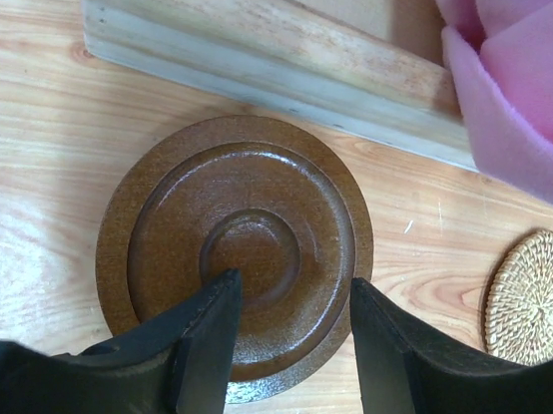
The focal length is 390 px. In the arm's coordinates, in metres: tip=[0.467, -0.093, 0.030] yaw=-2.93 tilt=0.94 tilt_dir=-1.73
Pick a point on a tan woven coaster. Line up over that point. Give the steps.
Tan woven coaster: pixel (535, 297)
Where the gripper would land: (289, 281)
Offset right in the picture ≈ 0.176 m
Offset up in the picture ≈ -0.018 m
Picture right, in the arm's axes = (cos(yaw), sin(yaw)) = (cos(-2.93), sin(-2.93)) = (-0.978, -0.210)
Picture up, in the arm's axes = (-sin(yaw), cos(yaw)) = (0.210, -0.978)
Move = offset right × picture right + offset up × picture up = 0.176 × (-0.978, -0.210) + (-0.018) × (0.210, -0.978) = (-0.176, -0.019) m
New position = tip + move = (0.467, -0.093) + (-0.176, -0.019) = (0.291, -0.112) m
Distance to move = √((-0.176)² + (-0.019)²) = 0.177 m
Already lined up (within 0.02 m)? 0.177 ≥ 0.02, so no
